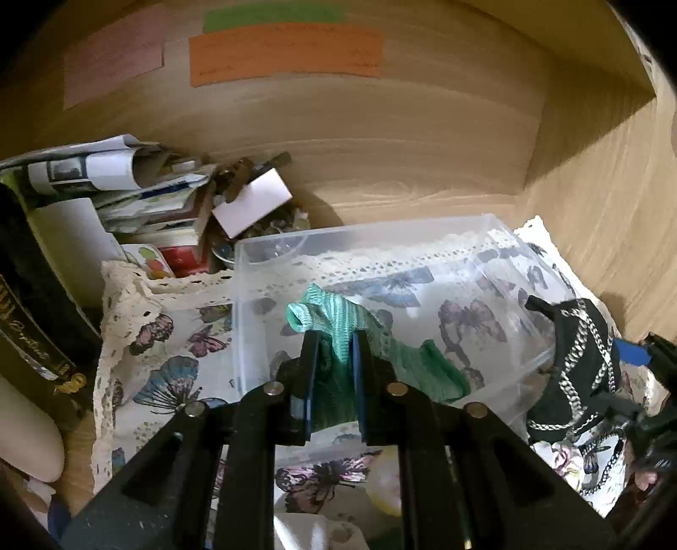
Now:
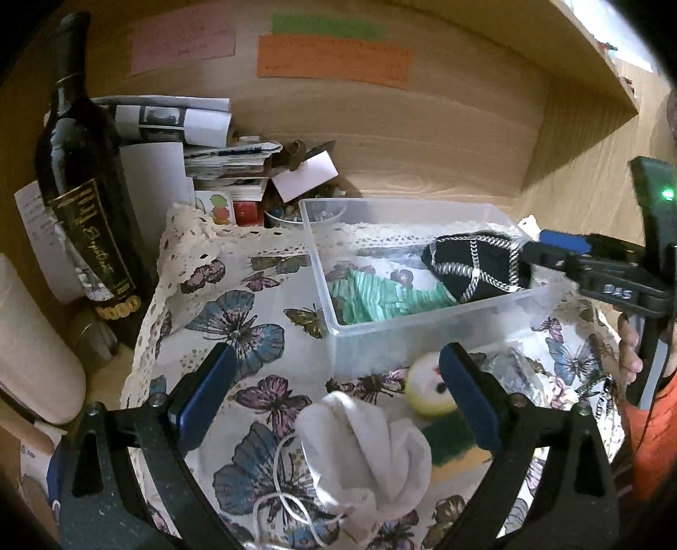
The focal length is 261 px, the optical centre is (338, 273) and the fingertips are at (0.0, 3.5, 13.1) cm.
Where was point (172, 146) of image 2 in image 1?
[81, 202]
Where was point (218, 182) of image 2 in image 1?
[146, 228]
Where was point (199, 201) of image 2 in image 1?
[128, 254]
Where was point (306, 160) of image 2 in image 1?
[248, 185]
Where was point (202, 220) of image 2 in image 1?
[137, 274]
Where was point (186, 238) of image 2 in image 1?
[124, 297]
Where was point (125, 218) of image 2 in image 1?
[50, 292]
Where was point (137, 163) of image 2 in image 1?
[57, 223]
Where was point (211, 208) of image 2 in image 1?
[143, 260]
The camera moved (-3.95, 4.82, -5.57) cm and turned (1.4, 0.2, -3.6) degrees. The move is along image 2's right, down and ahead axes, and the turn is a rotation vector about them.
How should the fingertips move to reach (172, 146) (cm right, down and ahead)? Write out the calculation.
Match in image 1: (81, 202)
Lens distortion: too large to triangulate
Depth ≈ 17.0 cm
Right of the camera ≈ -14.2 cm
Down from the camera ≈ -10.9 cm
From the fingertips = (right, down, depth) − fingertips = (-14.2, -10.9, 17.0) − (0.0, 3.5, 13.1) = (-14.2, -14.4, 3.9) cm
Would closing now pinch that exact spot? no
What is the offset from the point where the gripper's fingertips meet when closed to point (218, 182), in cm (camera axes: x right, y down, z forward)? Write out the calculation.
Match in image 1: (146, 228)
Lens distortion: too large to triangulate
Depth ≈ 22.1 cm
Right of the camera ≈ -11.5 cm
Down from the camera ≈ -8.8 cm
From the fingertips = (right, down, depth) − fingertips = (-11.5, -8.8, 22.1) − (0.0, 3.5, 13.1) = (-11.5, -12.3, 9.0) cm
Would closing now pinch that exact spot? no
